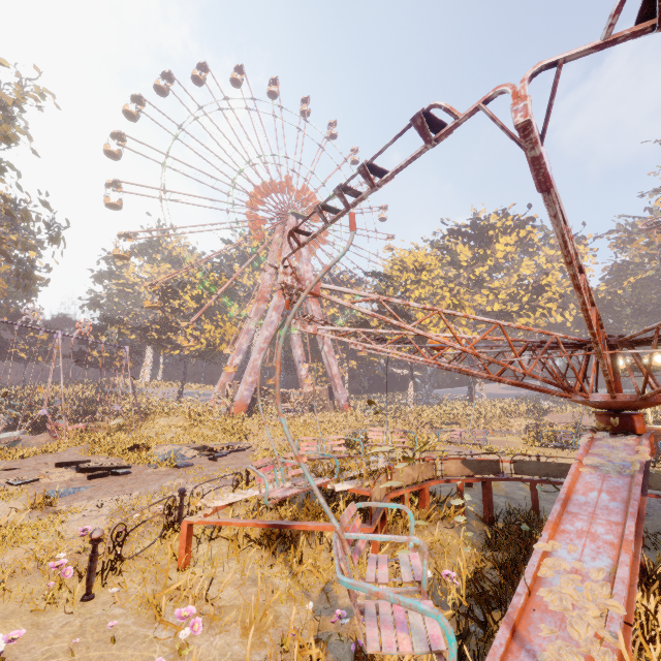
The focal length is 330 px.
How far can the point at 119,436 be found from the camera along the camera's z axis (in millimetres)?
19453

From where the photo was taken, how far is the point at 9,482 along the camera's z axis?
32.6ft

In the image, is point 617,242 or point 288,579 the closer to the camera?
point 288,579

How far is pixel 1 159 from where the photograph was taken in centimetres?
1966

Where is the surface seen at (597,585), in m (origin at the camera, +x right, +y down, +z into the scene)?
(2.01, 1.92, 2.49)

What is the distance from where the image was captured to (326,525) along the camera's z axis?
4699 mm

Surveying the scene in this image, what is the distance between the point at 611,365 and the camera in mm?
4871

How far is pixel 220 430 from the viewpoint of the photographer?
902 inches

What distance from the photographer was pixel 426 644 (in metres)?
1.58

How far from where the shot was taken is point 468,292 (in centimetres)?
4434

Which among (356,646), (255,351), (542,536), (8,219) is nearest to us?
(356,646)

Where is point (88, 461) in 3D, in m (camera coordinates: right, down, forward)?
(-9.58, 5.17, 13.08)

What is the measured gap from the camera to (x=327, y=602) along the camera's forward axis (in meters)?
4.08

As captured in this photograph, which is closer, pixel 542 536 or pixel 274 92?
pixel 542 536

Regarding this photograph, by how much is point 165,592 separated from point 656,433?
2346cm

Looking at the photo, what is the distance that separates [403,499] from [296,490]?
3.38m

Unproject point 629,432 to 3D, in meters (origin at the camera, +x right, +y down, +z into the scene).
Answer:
(4.06, 1.38, 4.49)

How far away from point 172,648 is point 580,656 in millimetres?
3559

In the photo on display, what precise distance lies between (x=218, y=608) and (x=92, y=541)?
1.79 meters

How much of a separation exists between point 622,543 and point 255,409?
124 feet

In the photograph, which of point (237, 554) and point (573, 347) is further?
point (573, 347)

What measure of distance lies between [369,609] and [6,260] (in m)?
41.3

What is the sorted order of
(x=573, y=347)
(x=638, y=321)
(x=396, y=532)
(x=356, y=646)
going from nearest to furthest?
(x=356, y=646) < (x=573, y=347) < (x=396, y=532) < (x=638, y=321)
